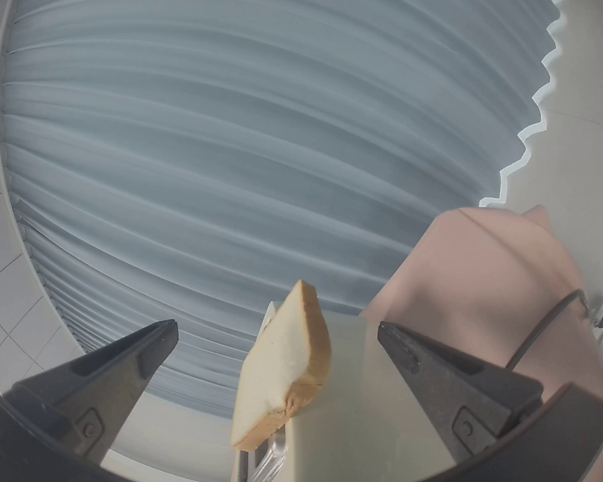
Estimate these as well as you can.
From this vantage point, how far off is the spot at x=177, y=188?
A) 0.171 m
B) 0.668 m
C) 0.424 m
D) 0.269 m
=> B) 0.668 m
From this vantage point, how far off is the spot at x=207, y=280?
A) 0.940 m
B) 0.213 m
C) 0.101 m
D) 0.447 m
=> A) 0.940 m
From this vantage point, how far off is the spot at x=387, y=160?
A) 0.658 m
B) 0.419 m
C) 1.032 m
=> A) 0.658 m
From this vantage point, how far off is the spot at x=394, y=195?
A) 0.725 m
B) 0.202 m
C) 0.382 m
D) 0.106 m
=> A) 0.725 m
From this vantage point, how far off is the spot at x=223, y=47?
A) 0.884 m
B) 0.095 m
C) 0.200 m
D) 0.420 m
=> D) 0.420 m
From this vantage point, how far off is the spot at x=429, y=67?
A) 0.505 m
B) 1.026 m
=> A) 0.505 m
From the camera, how far is the spot at x=219, y=245?
A) 0.817 m
B) 0.396 m
=> A) 0.817 m
The spot at x=219, y=245 to the spot at x=177, y=188, how far?
A) 0.417 m
B) 0.281 m
=> B) 0.281 m
